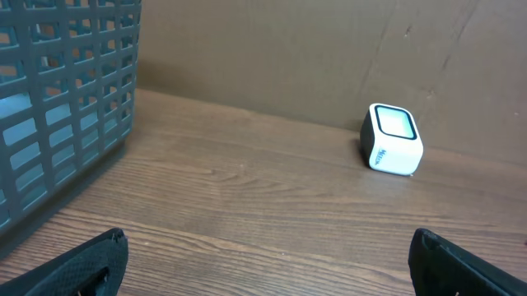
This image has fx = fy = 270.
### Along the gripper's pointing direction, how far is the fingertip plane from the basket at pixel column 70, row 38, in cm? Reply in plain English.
Moving straight along its axis, the tool tip reaches the level of the basket at pixel column 70, row 38 after 17 centimeters.

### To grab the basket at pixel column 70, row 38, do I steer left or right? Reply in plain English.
The lateral correction needed for the basket at pixel column 70, row 38 is to the left.

